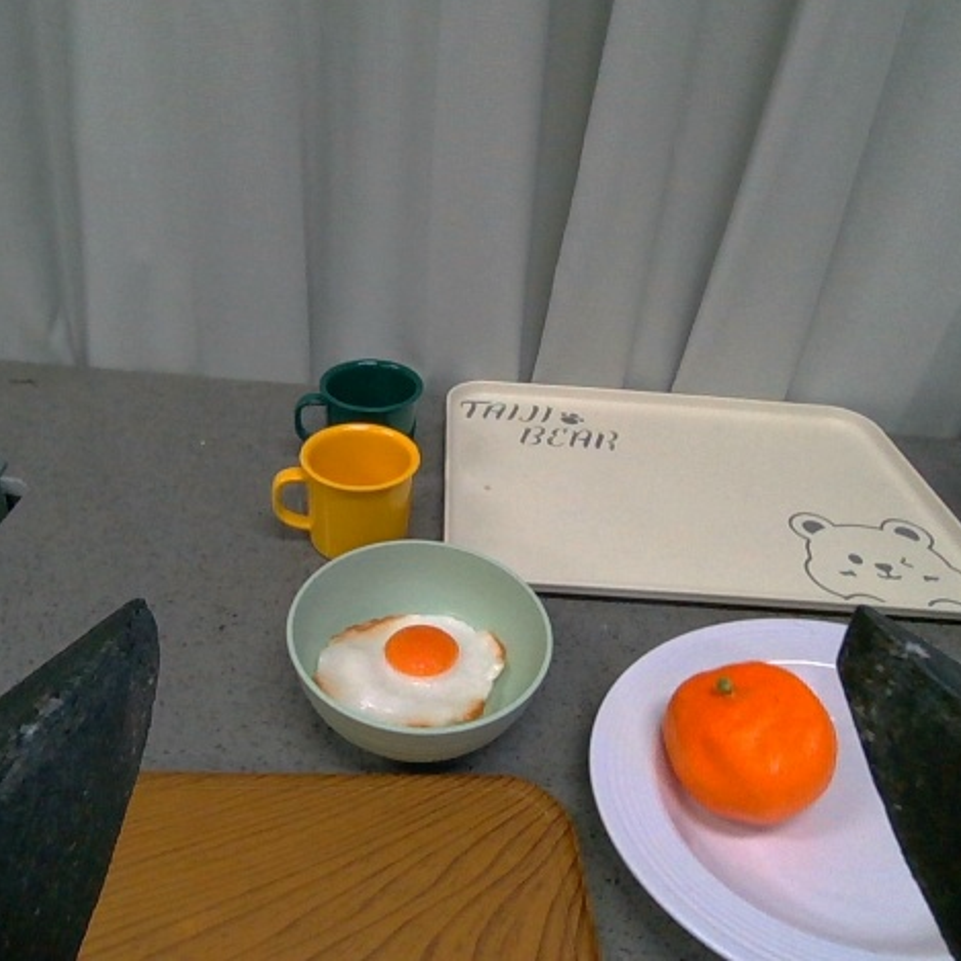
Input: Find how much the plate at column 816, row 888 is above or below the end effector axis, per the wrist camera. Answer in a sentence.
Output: To bring the jaws onto the plate at column 816, row 888 vertically in the wrist view, the gripper should travel 27.4 cm down.
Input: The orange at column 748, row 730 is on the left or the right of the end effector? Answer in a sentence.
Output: Measured against the claw, the orange at column 748, row 730 lies right.
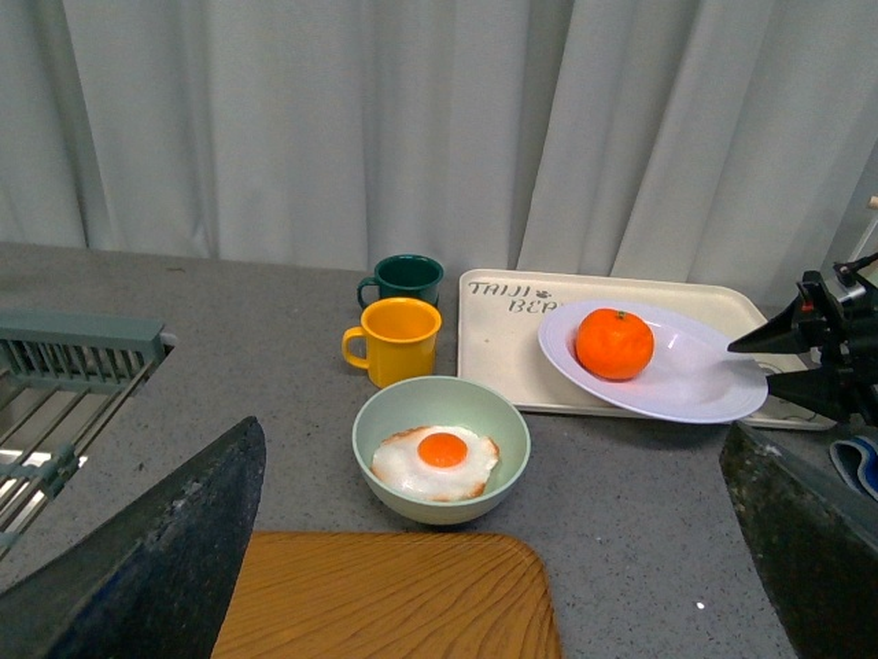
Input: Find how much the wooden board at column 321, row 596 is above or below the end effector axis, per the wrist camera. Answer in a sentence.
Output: To bring the jaws onto the wooden board at column 321, row 596 vertically in the wrist view, the gripper should travel 24.5 cm down.
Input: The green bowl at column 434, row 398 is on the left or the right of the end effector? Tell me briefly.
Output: Measured against the claw, the green bowl lies left.
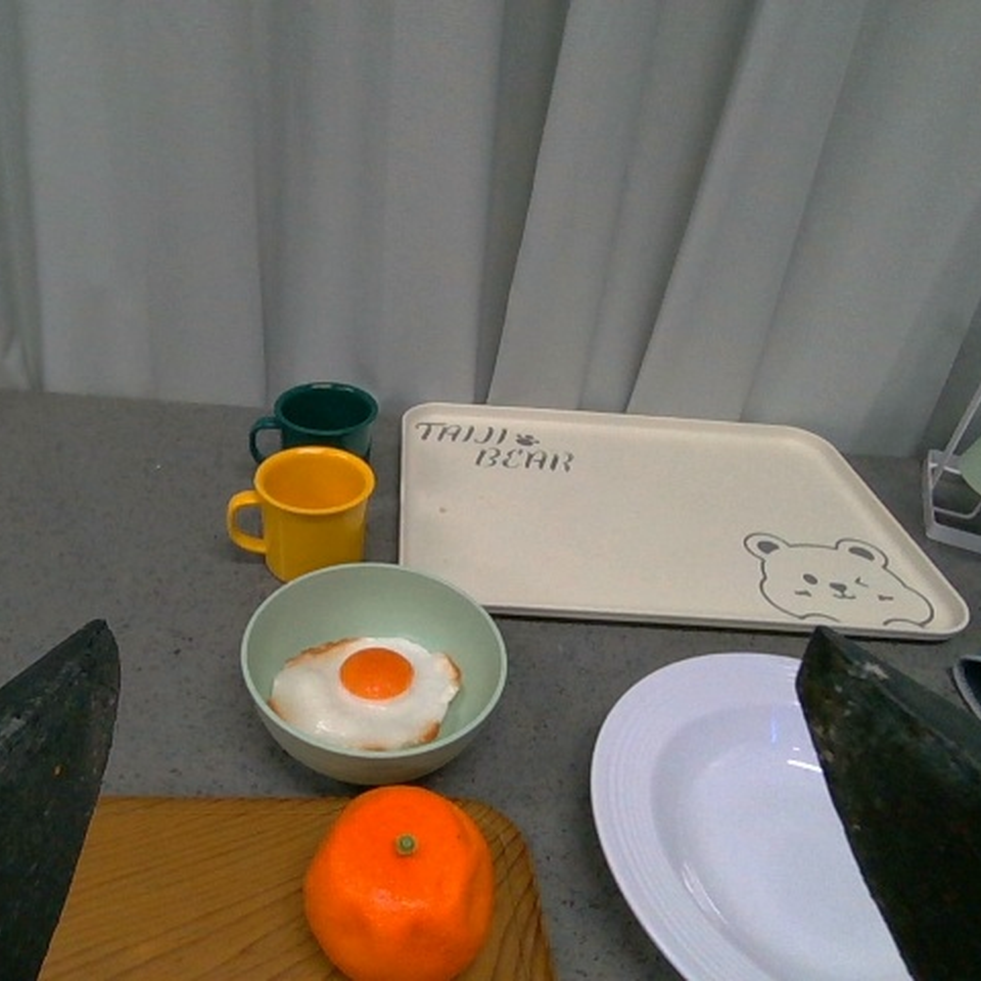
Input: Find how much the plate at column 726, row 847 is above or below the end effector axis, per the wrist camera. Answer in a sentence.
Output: To bring the jaws onto the plate at column 726, row 847 vertically in the wrist view, the gripper should travel 26.6 cm down.
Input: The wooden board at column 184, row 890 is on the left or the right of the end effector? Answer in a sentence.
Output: Measured against the claw, the wooden board at column 184, row 890 lies left.
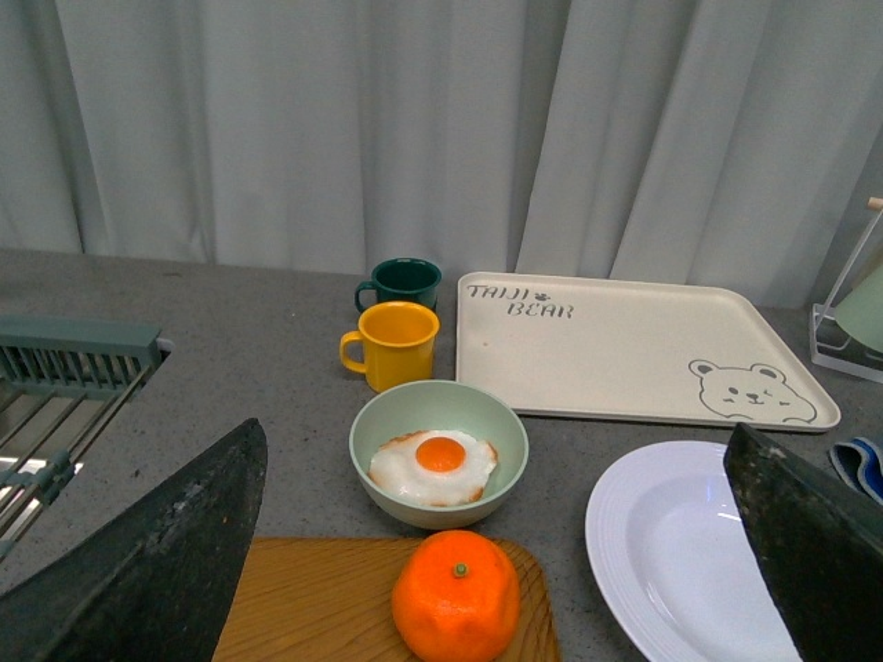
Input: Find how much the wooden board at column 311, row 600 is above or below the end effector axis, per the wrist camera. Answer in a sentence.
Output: To bring the jaws onto the wooden board at column 311, row 600 vertically in the wrist view, the gripper should travel 24.7 cm down.
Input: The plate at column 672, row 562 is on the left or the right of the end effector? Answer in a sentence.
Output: Measured against the claw, the plate at column 672, row 562 lies right.
